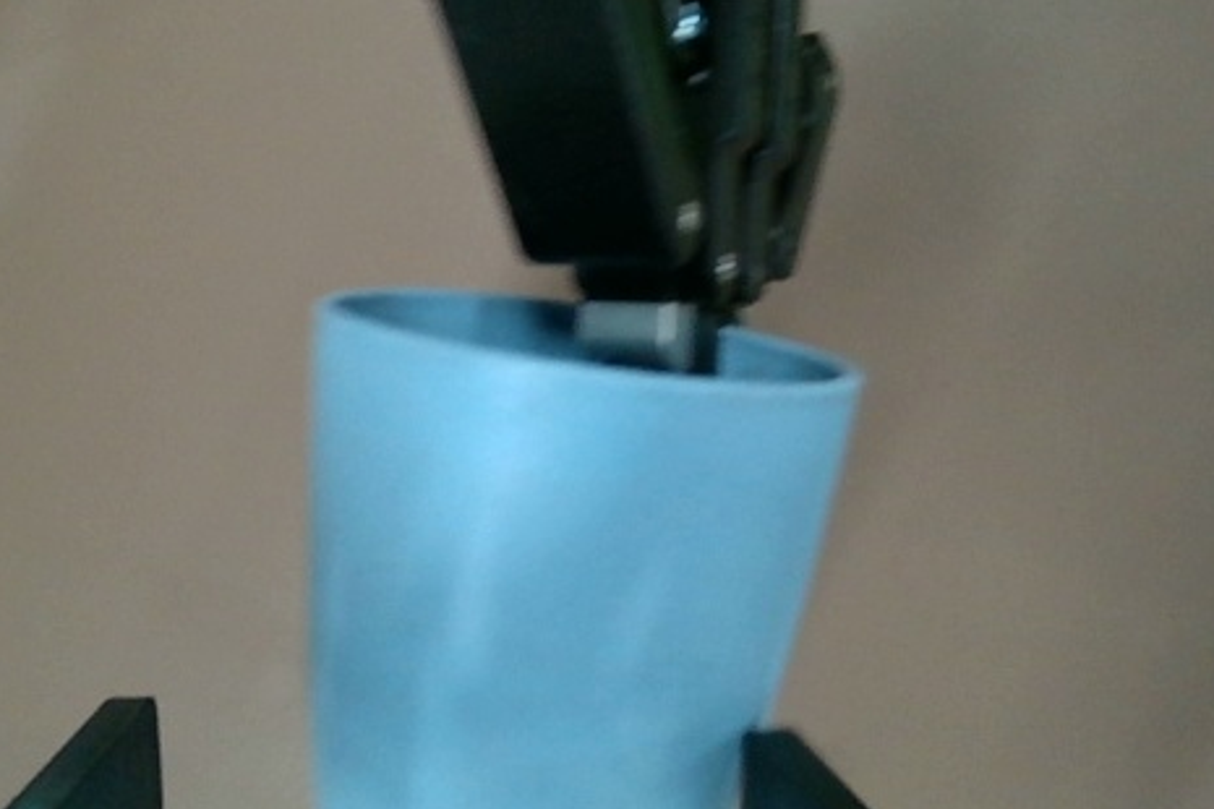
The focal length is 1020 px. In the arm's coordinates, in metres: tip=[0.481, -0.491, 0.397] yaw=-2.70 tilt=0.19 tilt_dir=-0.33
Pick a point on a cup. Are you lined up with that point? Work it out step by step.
Cup: at (567, 546)
Spot straight below the gripper: (456, 764)
Gap right in the image ≈ 0.022 m
Gap up in the image ≈ 0.038 m
Image right, in the arm's axes = (cos(yaw), sin(yaw)) = (cos(-2.70), sin(-2.70)) = (-0.904, -0.427)
Image up, in the arm's axes = (-sin(yaw), cos(yaw)) = (0.427, -0.904)
Move = gap right * image right + gap up * image up = 0.022 * (-0.904, -0.427) + 0.038 * (0.427, -0.904) = (-0.004, -0.044) m
Target = tip + move = (0.481, -0.491) + (-0.004, -0.044) = (0.477, -0.535) m
Length of the move = sqrt((-0.004)^2 + (-0.044)^2) = 0.044 m
Lined up (within 0.02 m)? 0.044 >= 0.02, so no
